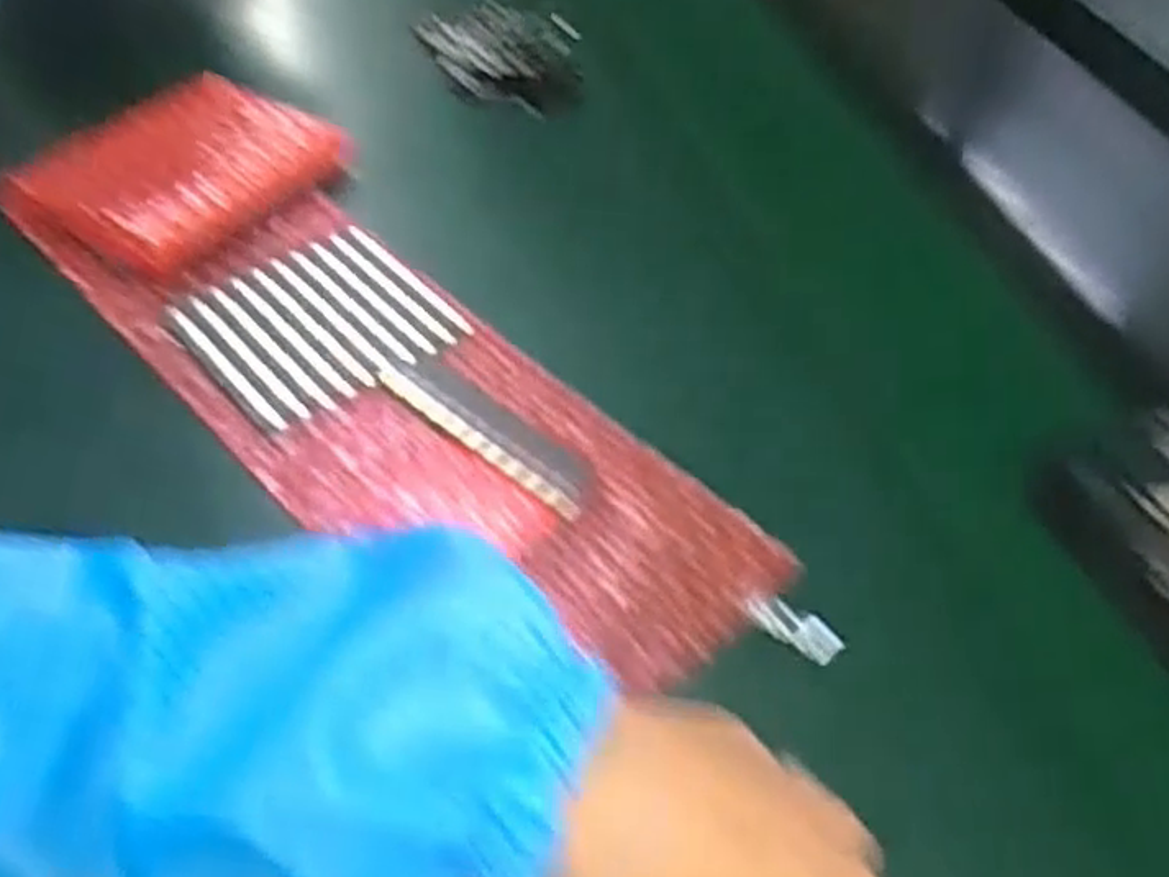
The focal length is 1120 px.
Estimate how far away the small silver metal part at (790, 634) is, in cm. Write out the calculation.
Opposite edges: (752, 601), (838, 654)
Real span ≈ 3.3 cm
Apparent span = √((838 − 752)² + (654 − 601)²) = 101 px
Distance from the camera = focal length × real span ÷ apparent span = 1120 × 3.3 ÷ 101 = 36.6 cm
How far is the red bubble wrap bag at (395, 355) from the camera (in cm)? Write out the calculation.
Opposite edges: (83, 129), (677, 682)
Real span ≈ 33.3 cm
Apparent span = √((677 − 83)² + (682 − 129)²) = 812 px
Distance from the camera = focal length × real span ÷ apparent span = 1120 × 33.3 ÷ 812 = 45.9 cm
